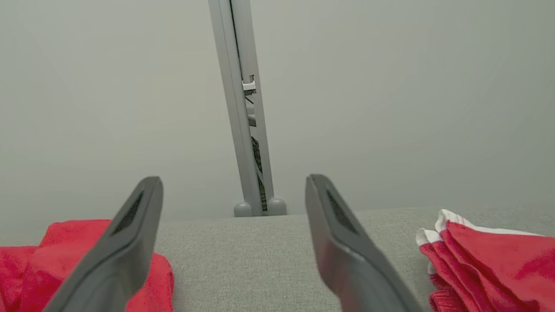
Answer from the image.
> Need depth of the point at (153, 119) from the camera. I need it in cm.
67.1
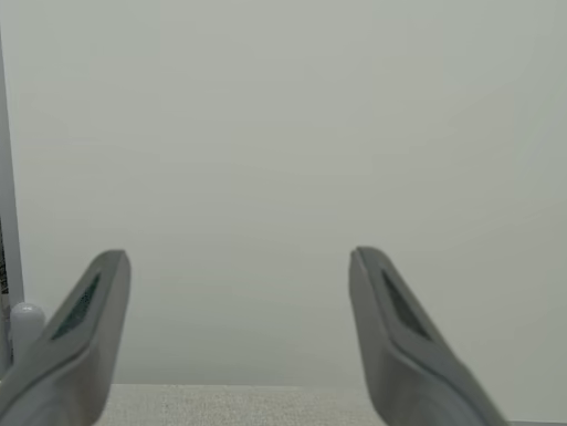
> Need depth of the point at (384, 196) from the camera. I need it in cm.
65.1
